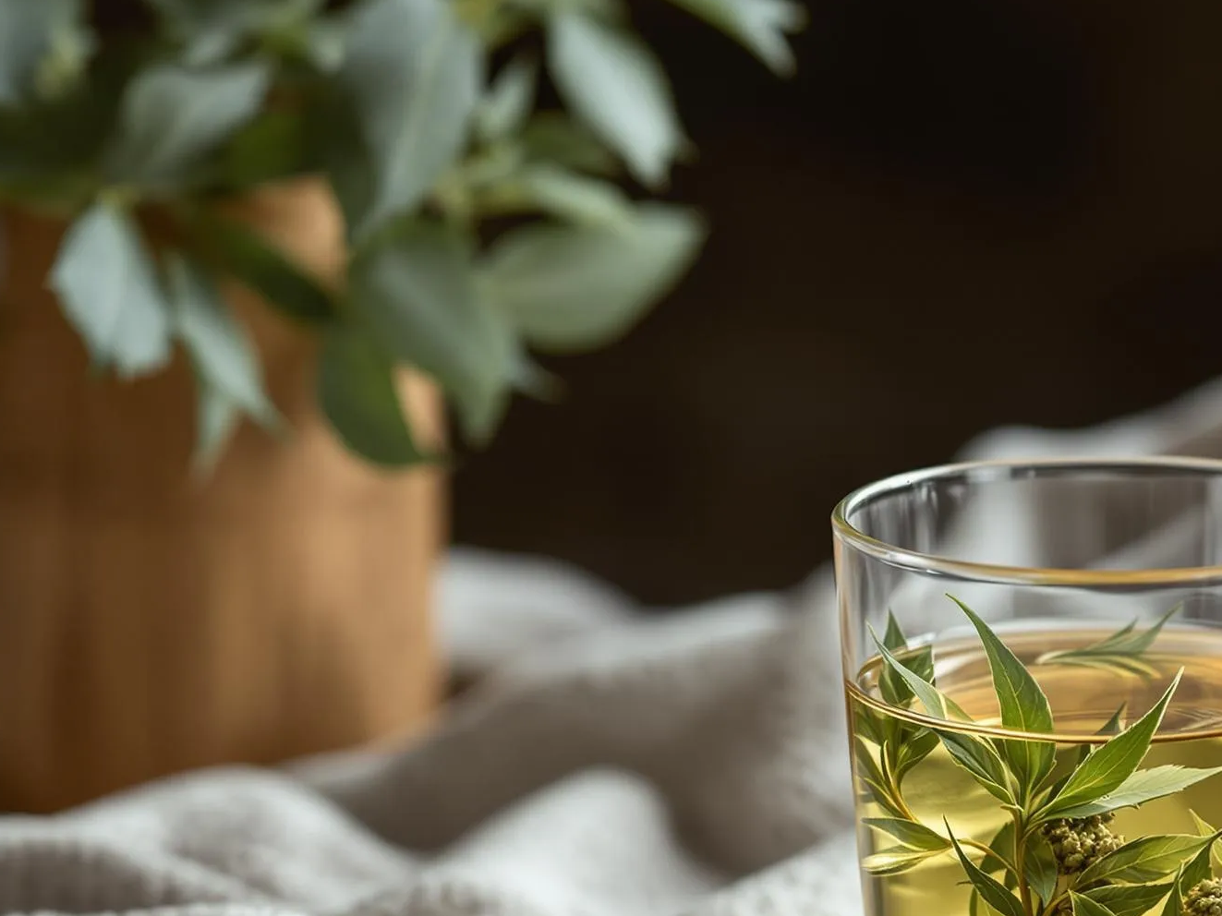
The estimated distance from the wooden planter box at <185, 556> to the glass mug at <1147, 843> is 0.32 m.
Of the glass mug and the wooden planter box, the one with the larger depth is the wooden planter box.
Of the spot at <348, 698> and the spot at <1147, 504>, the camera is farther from the spot at <348, 698>.
